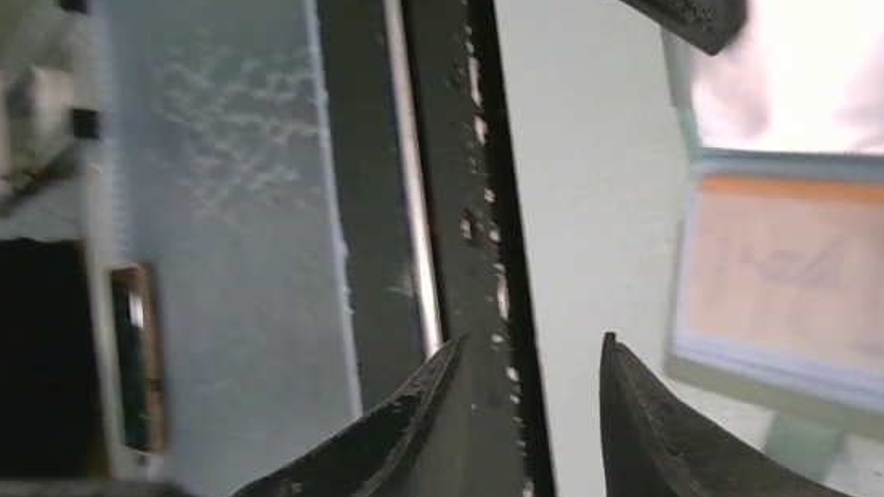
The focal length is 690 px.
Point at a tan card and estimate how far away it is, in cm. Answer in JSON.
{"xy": [835, 276], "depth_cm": 21.6}
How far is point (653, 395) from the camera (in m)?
0.11
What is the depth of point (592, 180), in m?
0.28
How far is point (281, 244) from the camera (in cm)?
43.3
